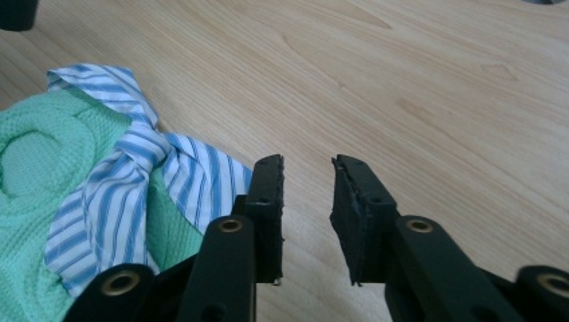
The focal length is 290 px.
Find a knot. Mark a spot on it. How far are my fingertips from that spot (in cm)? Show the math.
Where the fingertips would meet: at (307, 177), depth ≈ 11.2 cm
Knot: at (142, 144), depth ≈ 14.3 cm
Forward = object depth − fingertip depth = 14.3 − 11.2 = 3.1 cm
Right of the fingertips ≈ -7.8 cm
Down from the fingertips ≈ -1.5 cm
Total distance = √(forward² + right² + down²) = √(3.1² + (-7.8)² + (-1.5)²) = 8.5 cm
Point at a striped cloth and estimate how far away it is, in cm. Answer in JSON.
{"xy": [97, 230], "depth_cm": 12.4}
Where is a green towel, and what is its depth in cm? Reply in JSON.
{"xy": [62, 130], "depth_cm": 16.2}
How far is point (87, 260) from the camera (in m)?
0.123
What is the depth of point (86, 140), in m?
0.158
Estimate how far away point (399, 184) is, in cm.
14.9
